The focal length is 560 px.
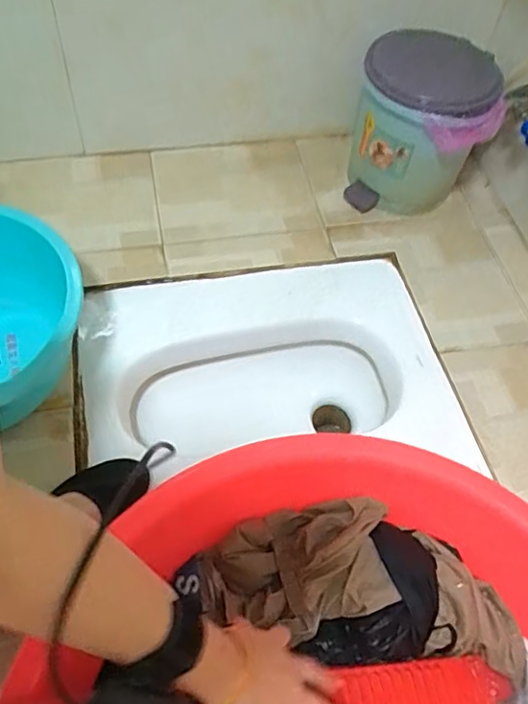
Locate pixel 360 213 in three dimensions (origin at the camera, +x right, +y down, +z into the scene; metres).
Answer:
(0.182, -0.261, 1.059)

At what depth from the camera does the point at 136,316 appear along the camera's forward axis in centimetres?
92.4

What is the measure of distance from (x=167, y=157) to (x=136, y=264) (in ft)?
0.861

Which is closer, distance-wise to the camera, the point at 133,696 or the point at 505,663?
the point at 133,696

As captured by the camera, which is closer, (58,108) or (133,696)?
(133,696)

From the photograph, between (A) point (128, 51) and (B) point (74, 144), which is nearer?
(A) point (128, 51)

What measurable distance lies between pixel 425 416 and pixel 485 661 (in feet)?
1.075

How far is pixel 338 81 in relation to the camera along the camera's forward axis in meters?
1.053

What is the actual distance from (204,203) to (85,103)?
281 millimetres

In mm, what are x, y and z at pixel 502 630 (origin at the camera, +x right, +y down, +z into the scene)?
(263, 307, 620)

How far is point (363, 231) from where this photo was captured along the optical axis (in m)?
1.042

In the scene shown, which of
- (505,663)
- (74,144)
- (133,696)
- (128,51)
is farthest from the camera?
(74,144)

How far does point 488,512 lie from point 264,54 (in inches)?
33.32

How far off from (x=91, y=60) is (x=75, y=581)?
35.93 inches

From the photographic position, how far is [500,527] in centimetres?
59.2

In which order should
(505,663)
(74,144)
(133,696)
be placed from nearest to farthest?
1. (133,696)
2. (505,663)
3. (74,144)

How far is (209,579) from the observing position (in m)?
0.636

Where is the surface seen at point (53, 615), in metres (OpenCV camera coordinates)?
(-0.117, 0.147, 0.313)

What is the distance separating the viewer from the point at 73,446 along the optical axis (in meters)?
0.795

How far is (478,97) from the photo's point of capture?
87.4cm

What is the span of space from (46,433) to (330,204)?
645 millimetres

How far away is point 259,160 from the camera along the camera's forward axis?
1122 millimetres

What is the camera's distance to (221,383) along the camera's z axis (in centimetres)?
100.0
